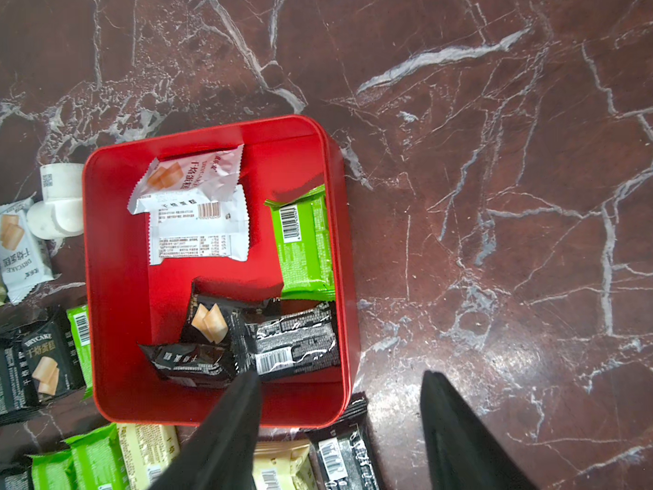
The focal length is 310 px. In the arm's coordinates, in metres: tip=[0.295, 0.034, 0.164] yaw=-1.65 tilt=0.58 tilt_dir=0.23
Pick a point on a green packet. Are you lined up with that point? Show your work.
Green packet: pixel (298, 217)
Where the gripper would land: (378, 296)
Gap right in the image ≈ -0.060 m
Gap up in the image ≈ 0.056 m
Image right, in the arm's axes = (cos(yaw), sin(yaw)) = (cos(-1.65), sin(-1.65)) = (-0.079, -0.997)
Image up, in the arm's axes = (-sin(yaw), cos(yaw)) = (0.997, -0.079)
Move = gap right × image right + gap up × image up = -0.060 × (-0.079, -0.997) + 0.056 × (0.997, -0.079) = (0.061, 0.055) m
Goal = tip + move = (0.295, 0.034) + (0.061, 0.055) = (0.356, 0.089) m
Length of the move = √(0.061² + 0.055²) = 0.082 m
Lined up (within 0.02 m)? 0.082 ≥ 0.02, so no
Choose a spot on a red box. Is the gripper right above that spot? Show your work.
Red box: pixel (292, 159)
Where the gripper would land: (378, 296)
Gap right in the image ≈ -0.070 m
Gap up in the image ≈ 0.102 m
Image right, in the arm's axes = (cos(yaw), sin(yaw)) = (cos(-1.65), sin(-1.65)) = (-0.079, -0.997)
Image up, in the arm's axes = (-sin(yaw), cos(yaw)) = (0.997, -0.079)
Move = gap right × image right + gap up × image up = -0.070 × (-0.079, -0.997) + 0.102 × (0.997, -0.079) = (0.107, 0.062) m
Goal = tip + move = (0.295, 0.034) + (0.107, 0.062) = (0.402, 0.096) m
Length of the move = √(0.107² + 0.062²) = 0.124 m
Lined up (within 0.02 m)? 0.124 ≥ 0.02, so no
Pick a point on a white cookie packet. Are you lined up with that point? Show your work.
White cookie packet: pixel (199, 229)
Where the gripper would land: (378, 296)
Gap right in the image ≈ -0.144 m
Gap up in the image ≈ 0.048 m
Image right, in the arm's axes = (cos(yaw), sin(yaw)) = (cos(-1.65), sin(-1.65)) = (-0.079, -0.997)
Image up, in the arm's axes = (-sin(yaw), cos(yaw)) = (0.997, -0.079)
Move = gap right × image right + gap up × image up = -0.144 × (-0.079, -0.997) + 0.048 × (0.997, -0.079) = (0.059, 0.140) m
Goal = tip + move = (0.295, 0.034) + (0.059, 0.140) = (0.354, 0.174) m
Length of the move = √(0.059² + 0.140²) = 0.152 m
Lined up (within 0.02 m)? 0.152 ≥ 0.02, so no
